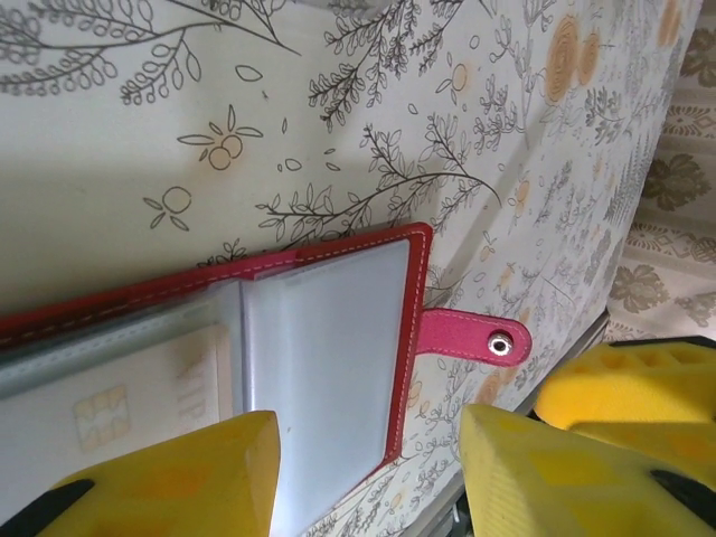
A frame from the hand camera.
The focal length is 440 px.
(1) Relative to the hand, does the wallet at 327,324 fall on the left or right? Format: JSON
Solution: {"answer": "left"}
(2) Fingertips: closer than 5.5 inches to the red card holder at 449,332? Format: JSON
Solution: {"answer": true}
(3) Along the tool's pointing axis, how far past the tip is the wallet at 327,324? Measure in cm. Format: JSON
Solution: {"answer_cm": 3.6}
